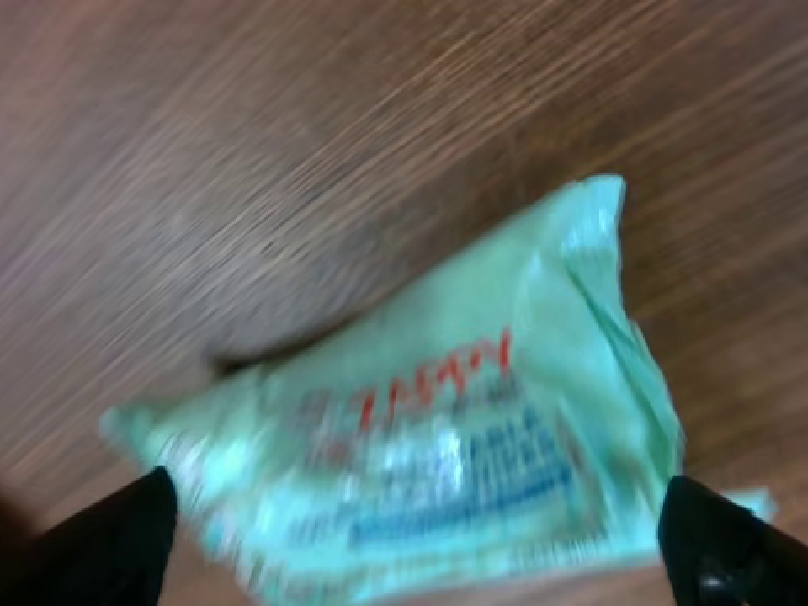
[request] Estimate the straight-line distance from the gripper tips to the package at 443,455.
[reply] 2.3 centimetres
